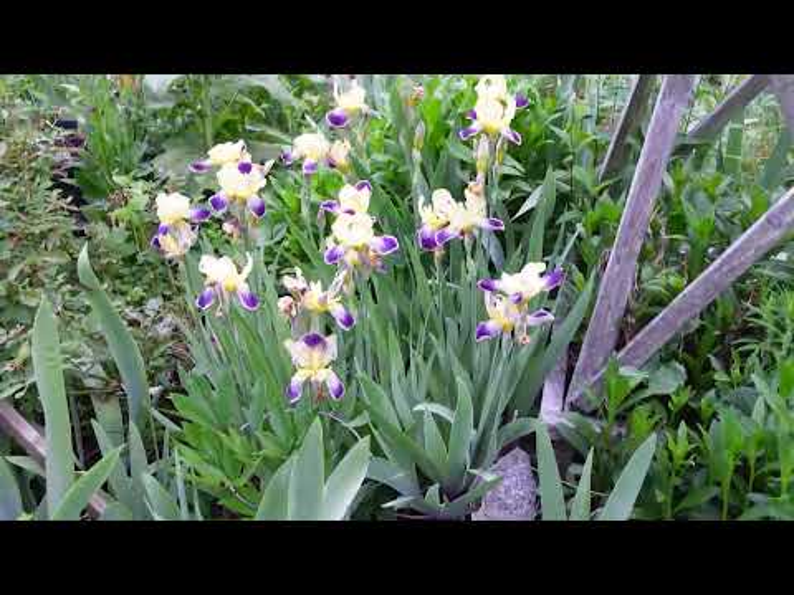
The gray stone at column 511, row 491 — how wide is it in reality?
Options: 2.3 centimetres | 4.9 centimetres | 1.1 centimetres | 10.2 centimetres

10.2 centimetres

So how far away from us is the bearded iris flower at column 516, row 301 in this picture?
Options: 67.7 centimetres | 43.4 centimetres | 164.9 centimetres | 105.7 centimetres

164.9 centimetres

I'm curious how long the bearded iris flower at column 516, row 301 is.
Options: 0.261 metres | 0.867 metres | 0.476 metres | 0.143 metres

0.143 metres

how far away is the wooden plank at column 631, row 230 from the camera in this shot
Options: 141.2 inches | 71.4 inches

71.4 inches

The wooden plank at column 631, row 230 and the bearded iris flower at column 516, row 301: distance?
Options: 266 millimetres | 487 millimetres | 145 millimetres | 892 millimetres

266 millimetres

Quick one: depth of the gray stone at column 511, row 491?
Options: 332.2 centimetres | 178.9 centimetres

178.9 centimetres

